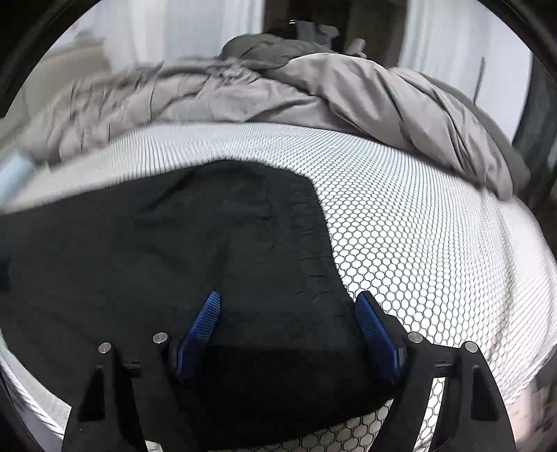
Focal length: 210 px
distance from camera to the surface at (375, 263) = 18 centimeters
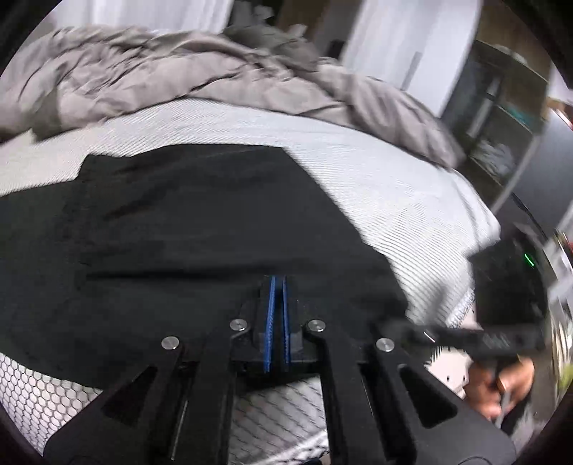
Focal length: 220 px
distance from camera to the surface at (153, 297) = 13 centimeters
